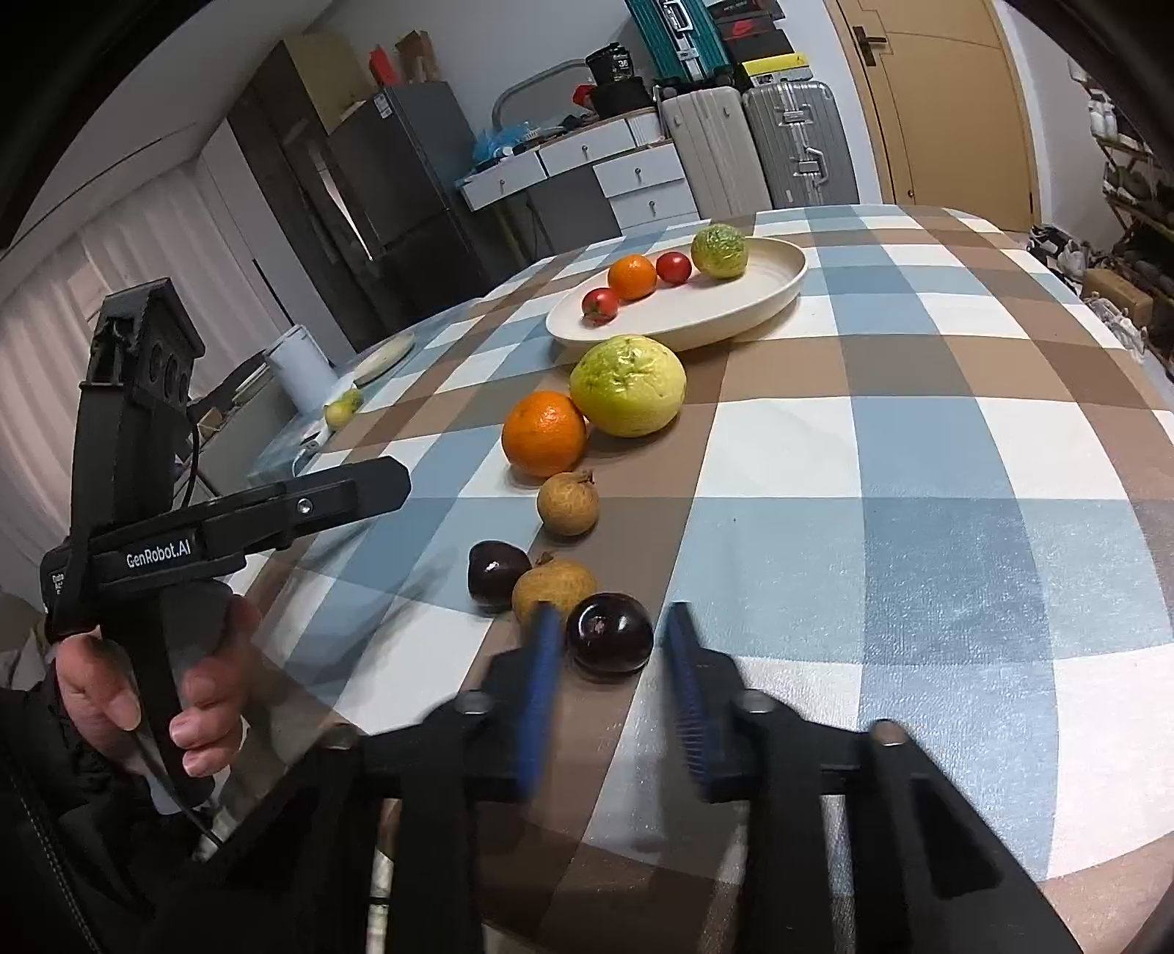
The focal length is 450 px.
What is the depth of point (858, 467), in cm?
15.5
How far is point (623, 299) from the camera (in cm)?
35.1
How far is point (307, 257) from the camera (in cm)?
209.6
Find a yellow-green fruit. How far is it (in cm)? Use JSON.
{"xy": [719, 253], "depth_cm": 29.5}
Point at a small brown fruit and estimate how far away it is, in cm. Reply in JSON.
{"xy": [569, 498], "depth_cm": 17.1}
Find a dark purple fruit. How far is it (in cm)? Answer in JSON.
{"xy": [609, 630], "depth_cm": 12.1}
